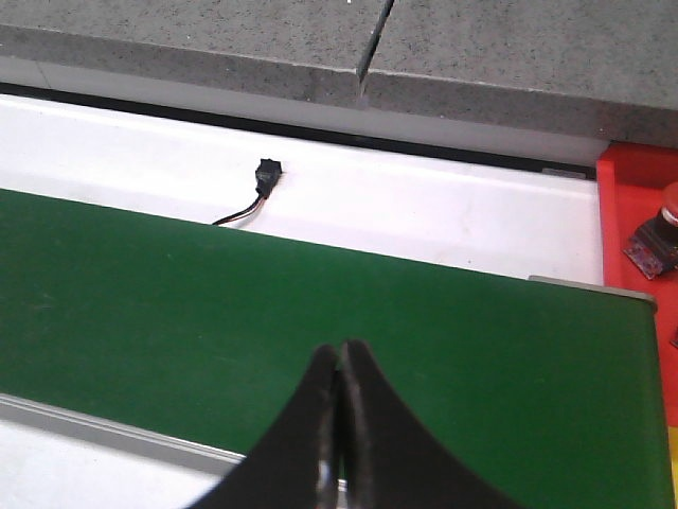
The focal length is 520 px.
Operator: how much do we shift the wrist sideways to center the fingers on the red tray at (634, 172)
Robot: 25.4cm to the right
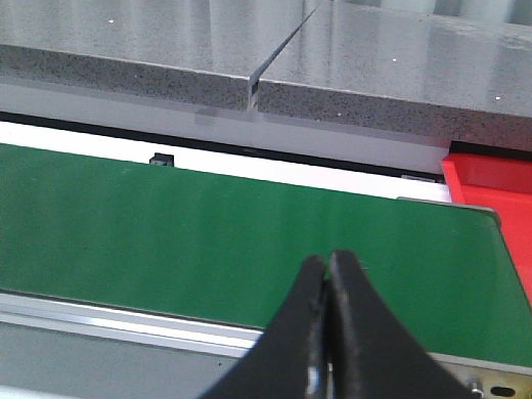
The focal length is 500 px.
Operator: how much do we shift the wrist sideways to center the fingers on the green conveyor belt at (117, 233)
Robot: 13.0cm to the left
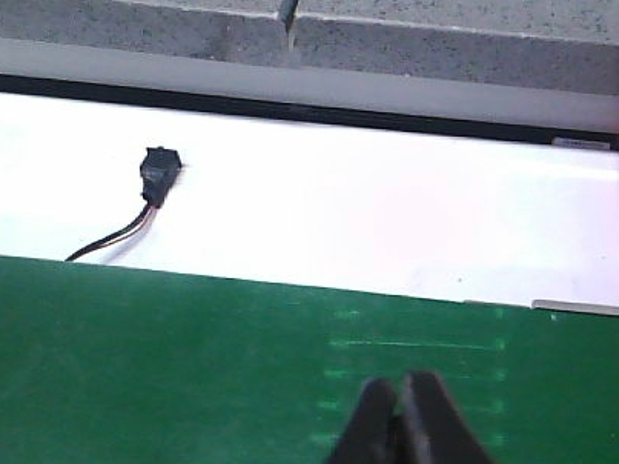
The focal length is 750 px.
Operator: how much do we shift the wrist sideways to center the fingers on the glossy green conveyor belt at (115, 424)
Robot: 12.0cm to the left
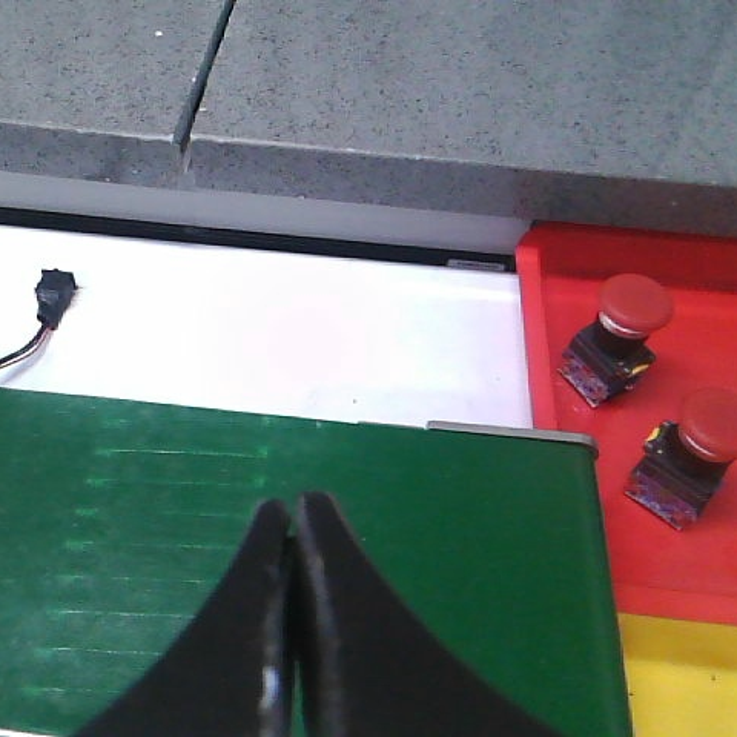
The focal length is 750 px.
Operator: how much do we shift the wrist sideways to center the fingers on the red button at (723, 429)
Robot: 19.4cm to the right
